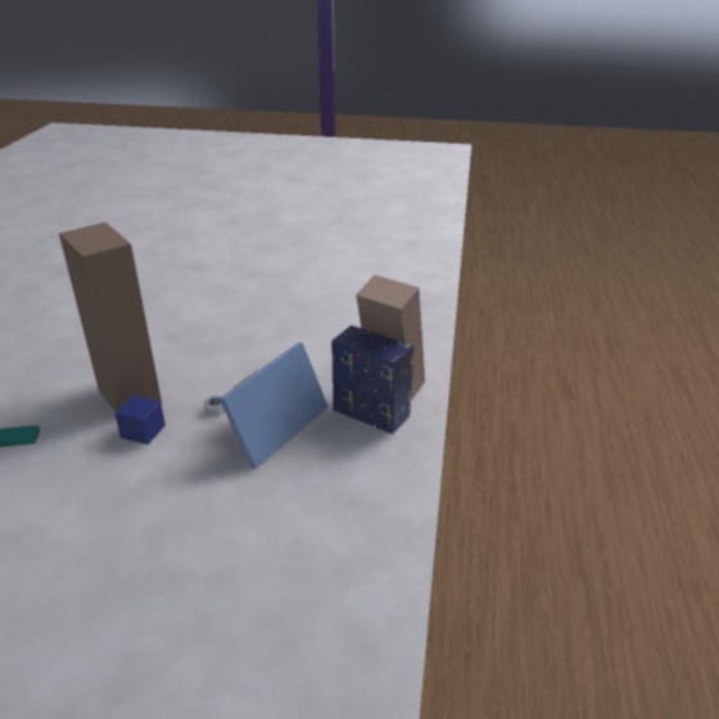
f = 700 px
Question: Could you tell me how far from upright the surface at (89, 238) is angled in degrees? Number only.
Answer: 90

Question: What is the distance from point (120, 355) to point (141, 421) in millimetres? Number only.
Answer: 85

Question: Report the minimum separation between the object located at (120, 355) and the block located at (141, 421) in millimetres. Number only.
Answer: 14

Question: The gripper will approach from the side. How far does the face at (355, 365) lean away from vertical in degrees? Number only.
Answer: 0

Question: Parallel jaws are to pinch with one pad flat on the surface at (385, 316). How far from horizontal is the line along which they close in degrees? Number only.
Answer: 13

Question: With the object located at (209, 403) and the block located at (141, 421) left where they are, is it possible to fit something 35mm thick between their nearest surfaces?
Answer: yes

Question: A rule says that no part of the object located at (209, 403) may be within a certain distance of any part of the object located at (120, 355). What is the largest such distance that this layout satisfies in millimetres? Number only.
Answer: 58

